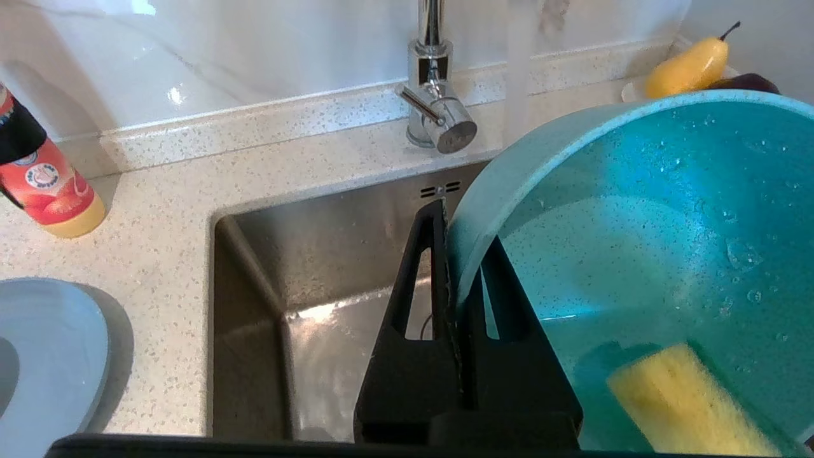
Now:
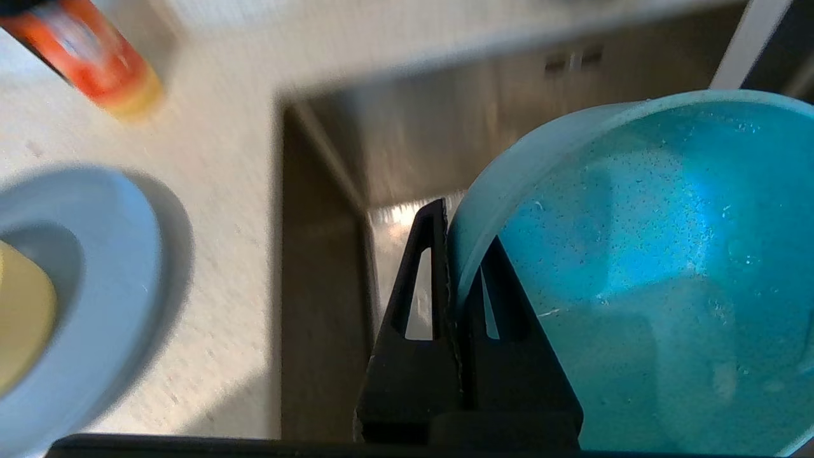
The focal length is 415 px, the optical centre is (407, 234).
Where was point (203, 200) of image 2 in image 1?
[143, 303]
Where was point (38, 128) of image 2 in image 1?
out of view
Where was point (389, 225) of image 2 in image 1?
[304, 322]
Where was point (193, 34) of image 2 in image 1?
[134, 166]
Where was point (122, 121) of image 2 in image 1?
[62, 239]
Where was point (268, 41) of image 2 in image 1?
[203, 173]
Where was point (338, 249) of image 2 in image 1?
[259, 343]
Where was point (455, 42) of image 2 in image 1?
[353, 176]
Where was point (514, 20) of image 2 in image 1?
[396, 161]
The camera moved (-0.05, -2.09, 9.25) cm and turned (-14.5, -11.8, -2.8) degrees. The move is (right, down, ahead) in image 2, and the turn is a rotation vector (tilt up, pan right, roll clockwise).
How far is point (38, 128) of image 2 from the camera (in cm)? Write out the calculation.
Match in image 1: out of view, so can't triangulate
Depth ≈ 37.0 cm
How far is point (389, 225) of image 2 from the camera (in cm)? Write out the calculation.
Match in image 1: (304, 322)
Lens distortion: small
Corrected for the turn = (304, 322) rotated by (14.5, 11.8, 2.8) degrees = (392, 212)
Shift in y = 212 − 225 = -13 px
Pixels from centre = 212 − 234 = -22 px
Depth = (focal length × move down − pixels from centre × move ahead) / shift = (415 × (-2.09) − (-22) × 9.25) / (-13) = (-867.35 − (-203.5)) / (-13) = -663.85 / (-13) = 51.1 cm
